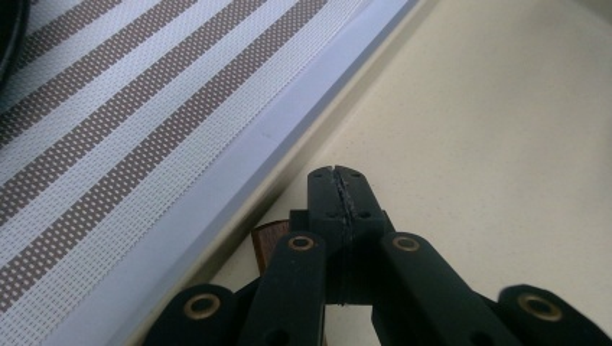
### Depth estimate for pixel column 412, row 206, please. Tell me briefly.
Depth: 12.8 centimeters.

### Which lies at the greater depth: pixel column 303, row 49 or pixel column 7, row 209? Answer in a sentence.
It would be pixel column 303, row 49.

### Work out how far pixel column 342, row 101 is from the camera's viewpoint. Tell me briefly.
Looks like 12.9 centimeters.

